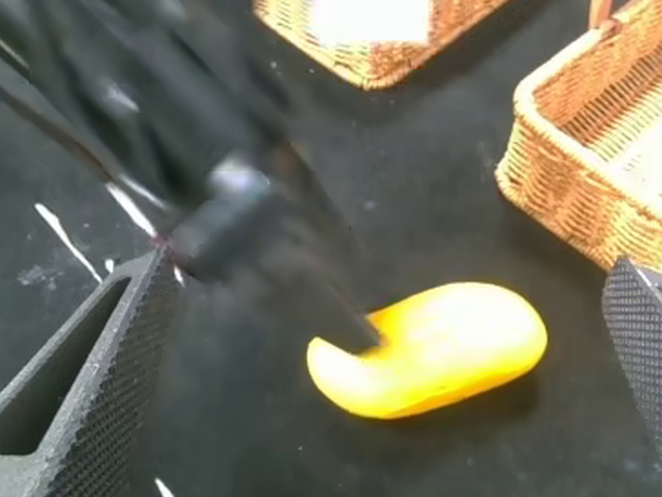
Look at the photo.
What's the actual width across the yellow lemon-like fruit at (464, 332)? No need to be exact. About 6 cm, judging by the image.
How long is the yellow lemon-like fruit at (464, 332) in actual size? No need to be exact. Around 11 cm, longest side.
